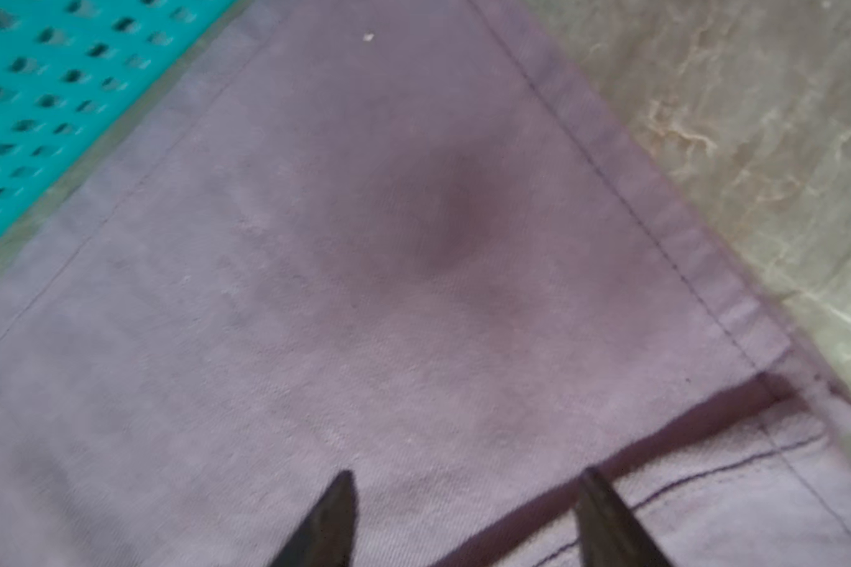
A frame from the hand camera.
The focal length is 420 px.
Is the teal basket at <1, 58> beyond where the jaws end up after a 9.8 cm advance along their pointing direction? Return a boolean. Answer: false
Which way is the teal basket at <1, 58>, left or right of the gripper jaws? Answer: left
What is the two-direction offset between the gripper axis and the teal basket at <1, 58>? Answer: 11.2 cm to the left, 8.4 cm up
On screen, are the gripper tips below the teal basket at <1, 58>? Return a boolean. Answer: true
